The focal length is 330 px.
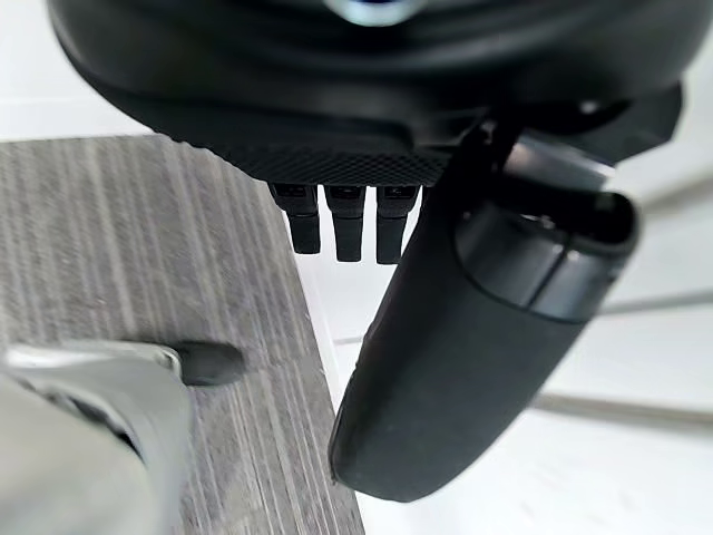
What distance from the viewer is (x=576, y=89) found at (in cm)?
4.5

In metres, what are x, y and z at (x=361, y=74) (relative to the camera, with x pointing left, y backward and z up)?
(0.001, -0.044, 0.028)

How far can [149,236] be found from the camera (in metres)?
0.58

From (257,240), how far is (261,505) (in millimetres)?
468

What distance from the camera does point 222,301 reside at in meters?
0.60

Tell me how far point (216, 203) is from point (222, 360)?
0.29m

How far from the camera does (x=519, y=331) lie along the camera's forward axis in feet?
0.18

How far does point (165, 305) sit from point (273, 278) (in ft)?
0.61

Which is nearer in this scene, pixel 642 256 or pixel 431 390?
pixel 431 390

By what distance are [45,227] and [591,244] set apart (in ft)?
2.44

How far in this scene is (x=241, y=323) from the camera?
604mm

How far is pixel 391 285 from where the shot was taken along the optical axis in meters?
0.06

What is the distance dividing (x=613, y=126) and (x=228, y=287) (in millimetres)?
636

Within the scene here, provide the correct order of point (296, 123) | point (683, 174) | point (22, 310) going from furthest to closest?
point (22, 310) → point (683, 174) → point (296, 123)

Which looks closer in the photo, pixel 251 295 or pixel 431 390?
pixel 431 390

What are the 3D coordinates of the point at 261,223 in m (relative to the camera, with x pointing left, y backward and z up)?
(0.218, -0.650, 0.115)

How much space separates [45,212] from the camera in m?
0.53

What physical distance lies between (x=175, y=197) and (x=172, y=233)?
0.222 feet

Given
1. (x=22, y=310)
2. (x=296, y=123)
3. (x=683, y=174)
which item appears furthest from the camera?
(x=22, y=310)

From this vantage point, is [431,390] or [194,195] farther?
[194,195]

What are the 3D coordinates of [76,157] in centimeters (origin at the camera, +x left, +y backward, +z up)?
(50.7, -56.3, 21.2)

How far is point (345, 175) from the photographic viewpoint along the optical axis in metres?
0.08

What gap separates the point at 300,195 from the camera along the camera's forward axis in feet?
0.41
